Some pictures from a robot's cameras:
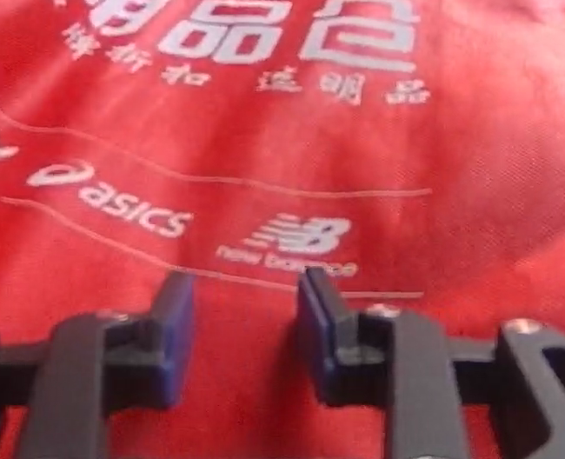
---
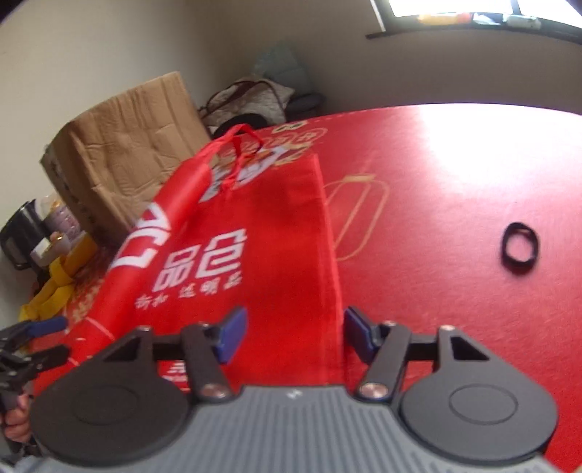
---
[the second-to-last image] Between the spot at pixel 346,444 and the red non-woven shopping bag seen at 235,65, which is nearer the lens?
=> The spot at pixel 346,444
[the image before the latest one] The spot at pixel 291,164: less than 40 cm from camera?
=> Yes
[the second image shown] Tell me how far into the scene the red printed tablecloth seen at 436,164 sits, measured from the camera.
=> 27.3 cm
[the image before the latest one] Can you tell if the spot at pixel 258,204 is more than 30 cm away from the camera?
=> No
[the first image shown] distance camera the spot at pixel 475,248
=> 16.6 cm
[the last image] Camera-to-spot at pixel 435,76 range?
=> 88.9 cm
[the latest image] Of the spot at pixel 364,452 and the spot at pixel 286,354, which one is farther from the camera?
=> The spot at pixel 286,354
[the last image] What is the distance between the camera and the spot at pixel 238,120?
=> 99.0 cm
